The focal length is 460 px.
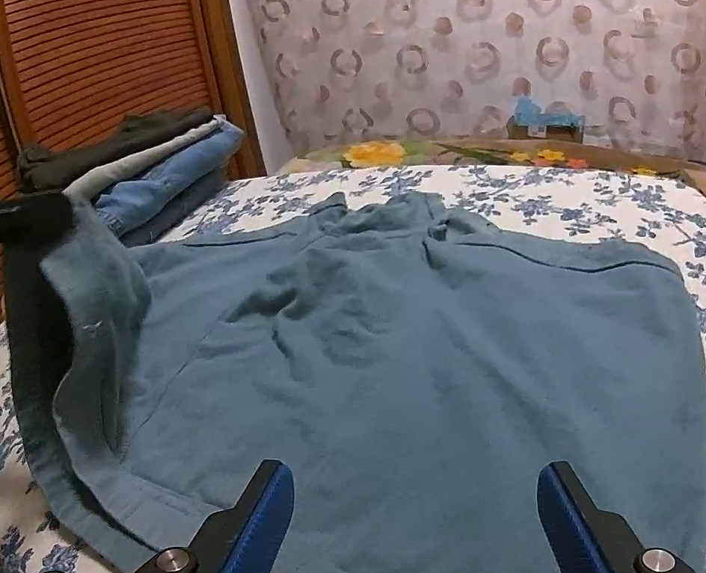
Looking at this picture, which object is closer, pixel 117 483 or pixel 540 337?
pixel 117 483

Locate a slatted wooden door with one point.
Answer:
[68, 6]

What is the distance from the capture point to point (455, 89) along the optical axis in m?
2.017

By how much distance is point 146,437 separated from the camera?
0.677 ft

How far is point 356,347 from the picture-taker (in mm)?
228

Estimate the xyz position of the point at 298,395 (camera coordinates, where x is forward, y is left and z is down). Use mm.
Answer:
(209, 25, 49)

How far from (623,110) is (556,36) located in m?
0.447

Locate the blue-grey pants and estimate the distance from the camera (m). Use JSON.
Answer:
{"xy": [433, 364], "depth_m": 0.215}

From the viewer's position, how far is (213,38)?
130.1 cm

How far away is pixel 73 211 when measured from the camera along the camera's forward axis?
185mm

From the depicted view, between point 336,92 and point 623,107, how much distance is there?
136.5 cm

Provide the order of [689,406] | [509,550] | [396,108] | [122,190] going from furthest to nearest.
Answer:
[396,108]
[122,190]
[689,406]
[509,550]

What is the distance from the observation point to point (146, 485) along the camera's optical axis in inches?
6.77

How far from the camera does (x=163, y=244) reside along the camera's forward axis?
385mm

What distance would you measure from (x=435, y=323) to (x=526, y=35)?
203.9cm

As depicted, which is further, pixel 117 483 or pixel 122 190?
pixel 122 190

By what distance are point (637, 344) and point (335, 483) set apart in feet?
0.539

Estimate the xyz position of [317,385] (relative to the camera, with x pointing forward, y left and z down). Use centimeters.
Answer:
(21.1, 1.7, 4.5)

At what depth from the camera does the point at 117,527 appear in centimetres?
15.6
